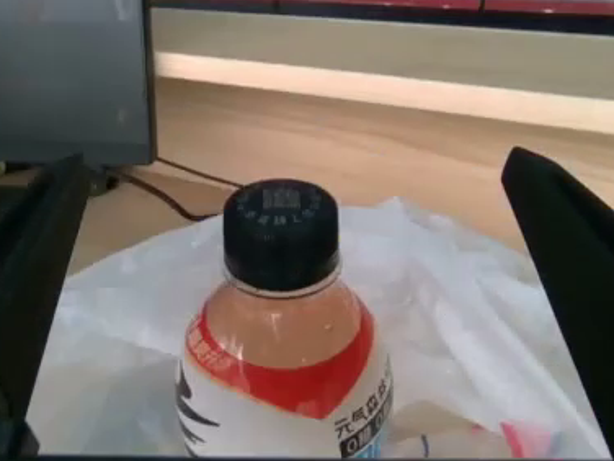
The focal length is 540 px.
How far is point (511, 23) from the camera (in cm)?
151.4
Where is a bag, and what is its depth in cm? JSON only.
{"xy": [484, 321], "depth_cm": 22.8}
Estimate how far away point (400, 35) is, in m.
0.397
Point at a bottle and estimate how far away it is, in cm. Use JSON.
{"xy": [284, 337], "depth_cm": 13.6}
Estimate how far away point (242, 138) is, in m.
0.498
